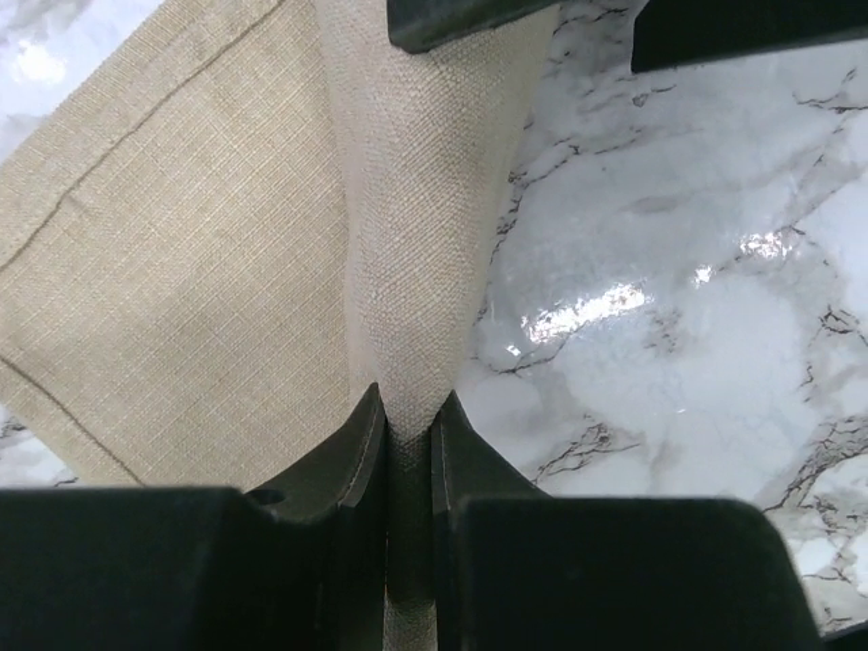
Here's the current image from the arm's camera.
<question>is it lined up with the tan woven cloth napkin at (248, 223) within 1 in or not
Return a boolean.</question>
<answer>False</answer>
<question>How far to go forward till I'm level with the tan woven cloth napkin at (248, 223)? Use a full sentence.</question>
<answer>The approach-axis offset between the TCP and the tan woven cloth napkin at (248, 223) is 4.6 cm.</answer>
